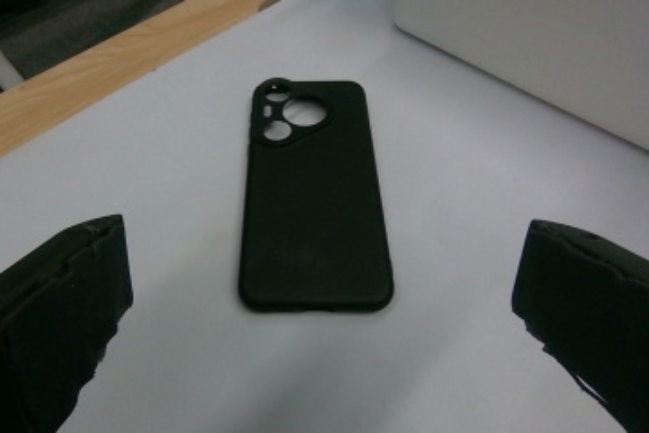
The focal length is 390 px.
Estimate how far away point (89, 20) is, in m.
1.450
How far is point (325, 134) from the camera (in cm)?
24.3
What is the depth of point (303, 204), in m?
0.216
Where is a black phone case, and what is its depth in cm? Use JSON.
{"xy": [314, 258], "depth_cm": 19.9}
